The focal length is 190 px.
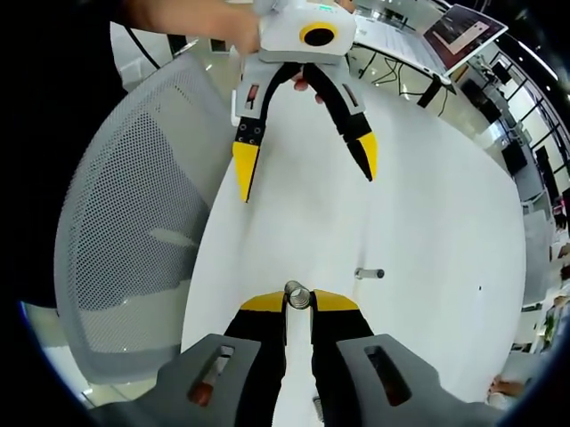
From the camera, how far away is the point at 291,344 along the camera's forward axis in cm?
20.1

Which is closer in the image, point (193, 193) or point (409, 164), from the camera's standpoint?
point (193, 193)

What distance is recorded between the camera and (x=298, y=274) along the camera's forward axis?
0.234 metres

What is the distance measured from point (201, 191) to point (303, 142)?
181 millimetres

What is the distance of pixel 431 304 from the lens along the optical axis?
231mm

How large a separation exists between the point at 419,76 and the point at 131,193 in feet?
7.123

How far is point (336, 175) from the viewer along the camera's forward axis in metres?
0.287

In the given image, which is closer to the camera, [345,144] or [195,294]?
[195,294]

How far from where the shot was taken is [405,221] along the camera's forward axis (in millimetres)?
275

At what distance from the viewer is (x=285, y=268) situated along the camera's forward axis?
235 mm

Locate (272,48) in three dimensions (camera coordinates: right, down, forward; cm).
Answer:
(-1.6, -12.1, 10.1)

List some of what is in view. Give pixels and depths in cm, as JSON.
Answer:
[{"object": "spring", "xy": [299, 294], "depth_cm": 12.0}]

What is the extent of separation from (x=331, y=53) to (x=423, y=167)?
12.61 inches

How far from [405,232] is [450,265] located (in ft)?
0.452

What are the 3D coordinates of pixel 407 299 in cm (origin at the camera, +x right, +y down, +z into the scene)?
(18.0, 14.1, 23.3)

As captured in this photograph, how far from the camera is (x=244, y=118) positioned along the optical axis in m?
0.132

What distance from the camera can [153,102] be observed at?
0.147 m

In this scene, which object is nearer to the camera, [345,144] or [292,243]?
[292,243]
